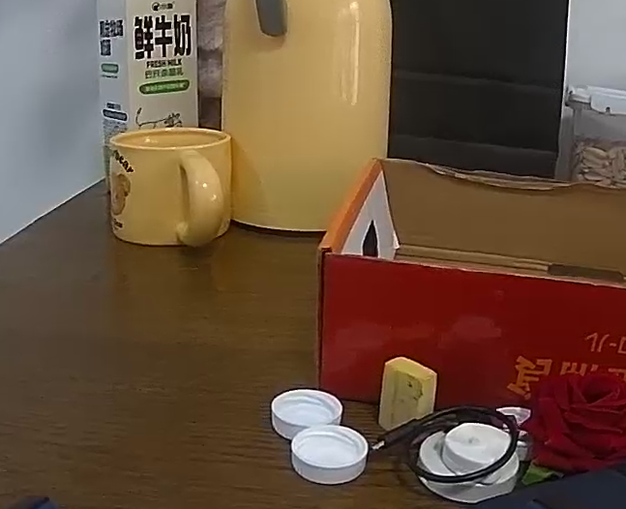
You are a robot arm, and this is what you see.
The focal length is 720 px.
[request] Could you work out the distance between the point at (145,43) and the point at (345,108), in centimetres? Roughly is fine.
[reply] Roughly 20 centimetres in a straight line.
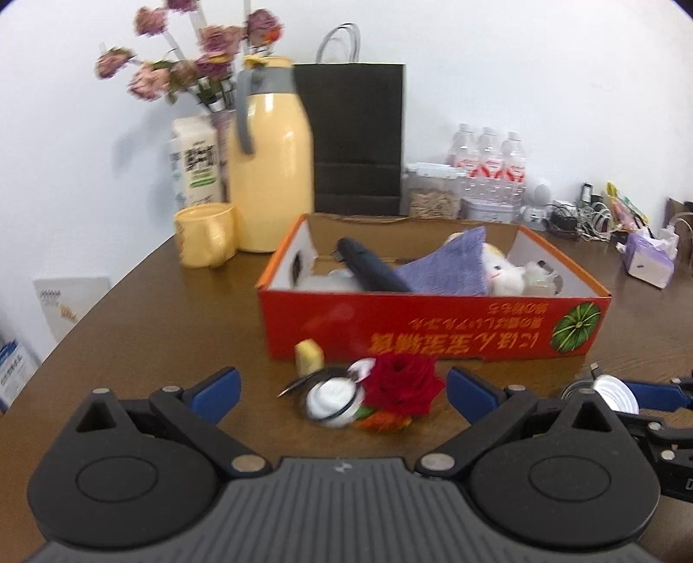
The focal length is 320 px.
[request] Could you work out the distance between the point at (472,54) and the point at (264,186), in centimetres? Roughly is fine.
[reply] Roughly 58 centimetres in a straight line.
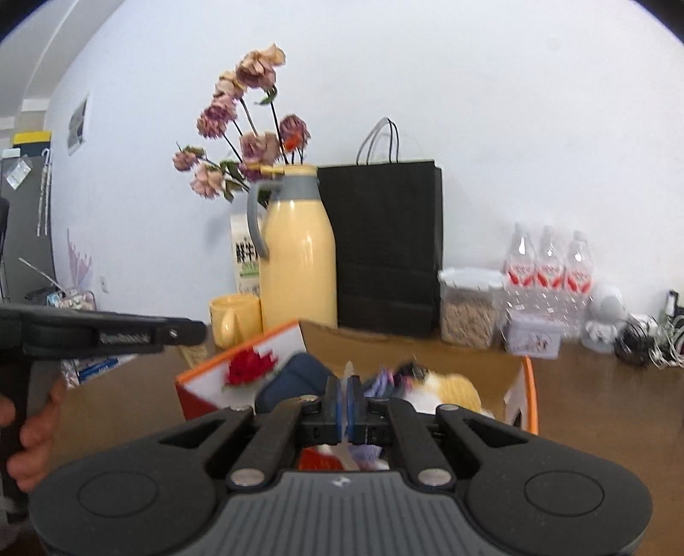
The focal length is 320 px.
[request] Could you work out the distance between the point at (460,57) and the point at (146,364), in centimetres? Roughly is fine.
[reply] Roughly 87 centimetres in a straight line.
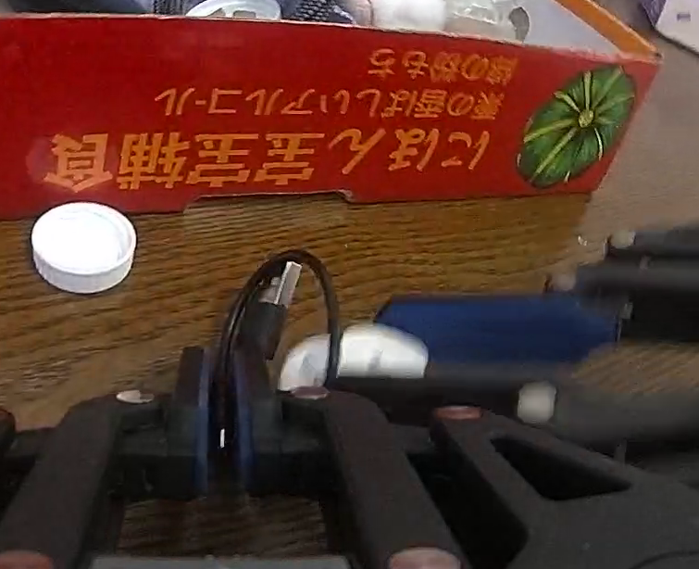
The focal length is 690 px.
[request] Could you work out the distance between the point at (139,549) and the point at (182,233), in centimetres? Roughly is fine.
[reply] Roughly 11 centimetres in a straight line.
